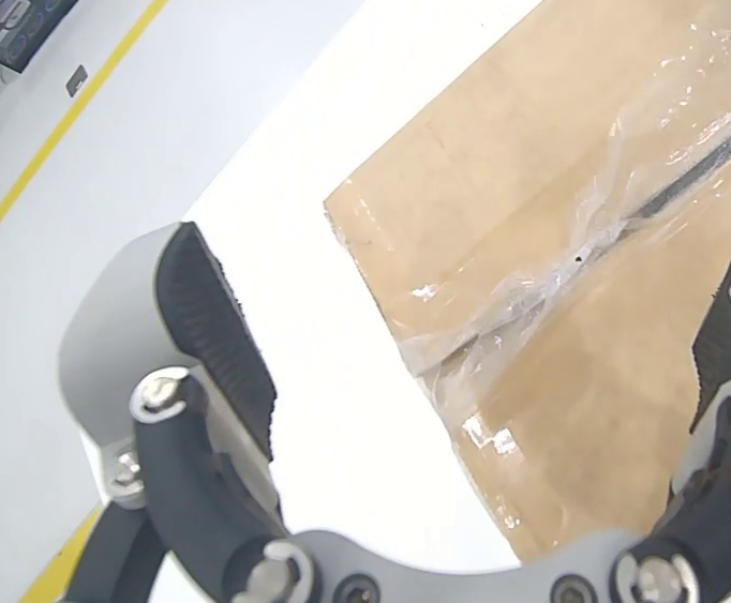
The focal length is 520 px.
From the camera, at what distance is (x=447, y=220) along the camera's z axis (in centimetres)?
24.3

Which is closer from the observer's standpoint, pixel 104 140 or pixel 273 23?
pixel 273 23

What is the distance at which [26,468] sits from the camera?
1.841m

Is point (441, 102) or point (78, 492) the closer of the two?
point (441, 102)

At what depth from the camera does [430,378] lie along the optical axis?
9.09 inches

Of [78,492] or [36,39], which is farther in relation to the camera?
[36,39]

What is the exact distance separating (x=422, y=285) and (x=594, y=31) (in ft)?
0.483

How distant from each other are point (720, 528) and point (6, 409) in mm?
2308

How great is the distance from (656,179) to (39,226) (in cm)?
238.2

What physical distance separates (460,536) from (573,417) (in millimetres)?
225

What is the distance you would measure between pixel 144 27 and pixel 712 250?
2.402 metres

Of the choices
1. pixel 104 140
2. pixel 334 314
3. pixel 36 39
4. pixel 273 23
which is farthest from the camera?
pixel 36 39

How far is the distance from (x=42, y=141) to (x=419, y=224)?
2530mm

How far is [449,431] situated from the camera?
0.220m

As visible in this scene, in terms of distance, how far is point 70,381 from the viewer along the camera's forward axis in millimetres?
103

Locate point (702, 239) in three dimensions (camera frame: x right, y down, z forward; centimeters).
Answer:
(12.8, -2.2, 17.5)

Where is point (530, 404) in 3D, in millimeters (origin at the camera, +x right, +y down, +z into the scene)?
(66, 42, 204)

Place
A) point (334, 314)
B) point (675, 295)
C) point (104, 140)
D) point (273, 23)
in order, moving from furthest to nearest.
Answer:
point (104, 140), point (273, 23), point (334, 314), point (675, 295)

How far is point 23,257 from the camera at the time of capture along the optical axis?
215.0 centimetres

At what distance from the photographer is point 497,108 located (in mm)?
238

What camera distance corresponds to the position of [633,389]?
0.599ft

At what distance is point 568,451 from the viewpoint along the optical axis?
0.193 m

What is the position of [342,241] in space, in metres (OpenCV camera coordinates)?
(-0.012, -0.032, 0.276)
